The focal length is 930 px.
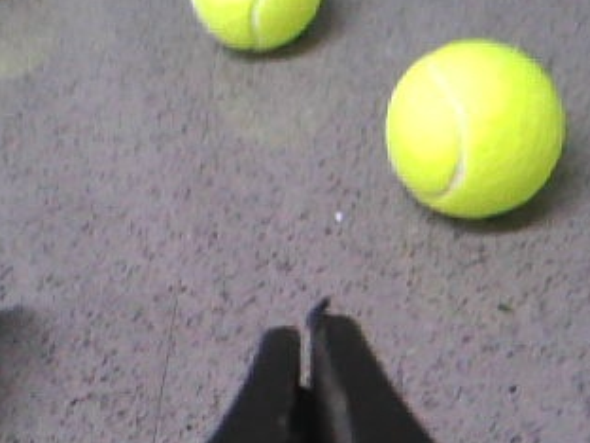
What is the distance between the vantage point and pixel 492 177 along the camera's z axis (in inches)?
13.27

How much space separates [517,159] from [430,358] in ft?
0.254

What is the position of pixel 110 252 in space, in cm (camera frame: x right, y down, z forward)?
(-7.7, 1.3, 39.0)

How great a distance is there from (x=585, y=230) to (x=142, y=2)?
0.300 metres

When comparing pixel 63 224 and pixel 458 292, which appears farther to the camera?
pixel 63 224

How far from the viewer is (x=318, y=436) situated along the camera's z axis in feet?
0.303

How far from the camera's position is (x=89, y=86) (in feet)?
1.585

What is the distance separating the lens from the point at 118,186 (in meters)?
0.421

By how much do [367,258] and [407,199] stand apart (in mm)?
36

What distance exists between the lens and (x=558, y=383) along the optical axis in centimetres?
31.4

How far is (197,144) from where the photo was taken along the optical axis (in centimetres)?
43.4

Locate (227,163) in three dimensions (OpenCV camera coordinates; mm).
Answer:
(-30, -26, 420)

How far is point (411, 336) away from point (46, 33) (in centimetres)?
30.6

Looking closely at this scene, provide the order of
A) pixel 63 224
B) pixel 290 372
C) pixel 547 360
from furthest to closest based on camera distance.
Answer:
pixel 63 224 → pixel 547 360 → pixel 290 372

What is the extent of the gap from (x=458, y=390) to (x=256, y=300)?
0.279ft

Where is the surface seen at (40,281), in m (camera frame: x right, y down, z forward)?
(-0.104, 0.024, 0.385)

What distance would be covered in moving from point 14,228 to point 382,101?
0.177 meters

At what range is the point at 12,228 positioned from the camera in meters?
0.412

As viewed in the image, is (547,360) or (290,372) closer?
(290,372)

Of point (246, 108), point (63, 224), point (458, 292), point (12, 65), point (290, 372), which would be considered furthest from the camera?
point (12, 65)

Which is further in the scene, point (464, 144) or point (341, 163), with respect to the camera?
point (341, 163)

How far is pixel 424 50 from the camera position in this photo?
0.463m

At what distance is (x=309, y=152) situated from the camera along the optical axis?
41.7 cm
